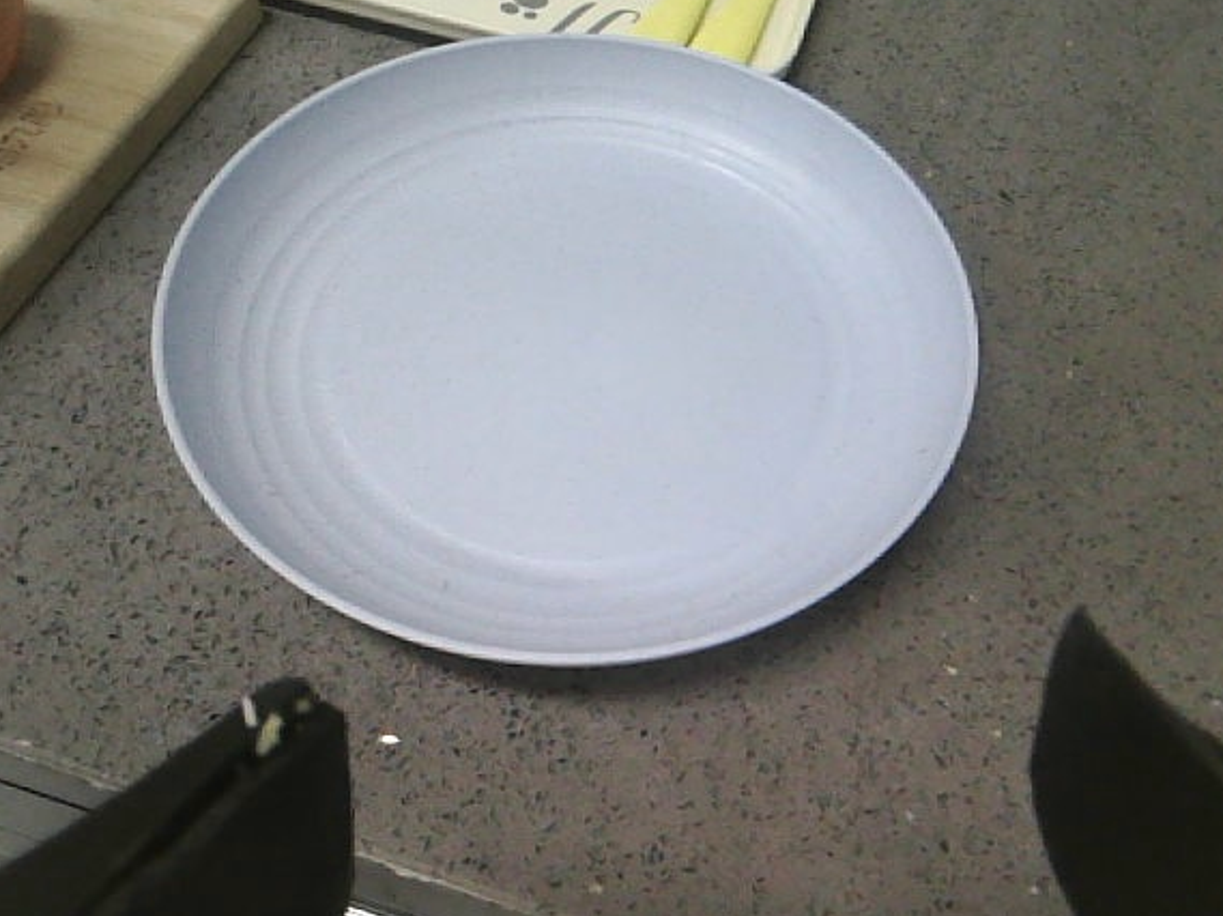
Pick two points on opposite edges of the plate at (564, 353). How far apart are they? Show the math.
True span ≈ 22.0 cm
Edges: (155, 380), (976, 322)
Span in the image = √((976 − 155)² + (380 − 322)²) = 823 px
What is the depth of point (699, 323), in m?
0.328
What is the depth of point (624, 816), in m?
0.248
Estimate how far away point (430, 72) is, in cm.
34.9
